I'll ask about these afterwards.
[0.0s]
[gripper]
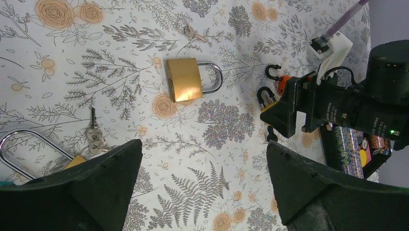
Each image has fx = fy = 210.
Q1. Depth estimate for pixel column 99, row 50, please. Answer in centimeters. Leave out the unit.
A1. 28.3

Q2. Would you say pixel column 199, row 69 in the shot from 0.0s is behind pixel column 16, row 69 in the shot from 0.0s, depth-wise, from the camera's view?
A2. Yes.

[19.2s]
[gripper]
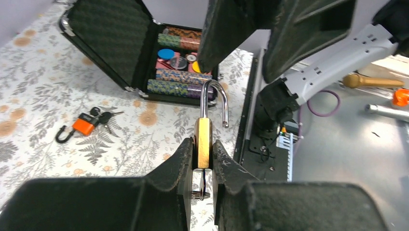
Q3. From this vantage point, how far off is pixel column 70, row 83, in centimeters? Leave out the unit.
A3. 55.3

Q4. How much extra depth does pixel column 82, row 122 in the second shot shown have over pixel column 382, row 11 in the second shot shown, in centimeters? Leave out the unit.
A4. 9.7

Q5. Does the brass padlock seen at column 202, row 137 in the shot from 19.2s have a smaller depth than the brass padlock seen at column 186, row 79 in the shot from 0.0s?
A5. Yes.

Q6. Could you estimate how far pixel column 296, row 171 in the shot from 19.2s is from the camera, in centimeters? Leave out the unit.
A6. 52.1

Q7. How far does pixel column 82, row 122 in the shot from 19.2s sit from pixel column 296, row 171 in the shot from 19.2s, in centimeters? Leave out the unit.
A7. 53.4

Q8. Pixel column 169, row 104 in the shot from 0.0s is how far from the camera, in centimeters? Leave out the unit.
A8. 33.2

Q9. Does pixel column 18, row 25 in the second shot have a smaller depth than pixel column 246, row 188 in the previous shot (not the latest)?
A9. No.

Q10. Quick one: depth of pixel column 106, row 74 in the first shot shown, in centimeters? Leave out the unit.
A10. 28.6

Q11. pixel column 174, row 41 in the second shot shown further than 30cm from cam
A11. Yes.

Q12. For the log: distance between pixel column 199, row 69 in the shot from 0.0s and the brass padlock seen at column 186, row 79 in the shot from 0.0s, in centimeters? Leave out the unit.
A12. 4.4

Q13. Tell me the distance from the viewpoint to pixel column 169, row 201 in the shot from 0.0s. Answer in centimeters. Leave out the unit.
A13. 32.9

